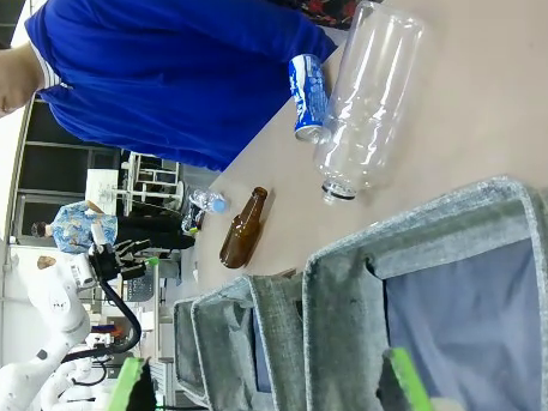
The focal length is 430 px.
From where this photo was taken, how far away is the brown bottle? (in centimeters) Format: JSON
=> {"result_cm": 81.3}
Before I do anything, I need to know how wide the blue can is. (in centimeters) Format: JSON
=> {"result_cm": 4.6}
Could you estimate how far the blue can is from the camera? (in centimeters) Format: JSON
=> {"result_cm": 58.5}
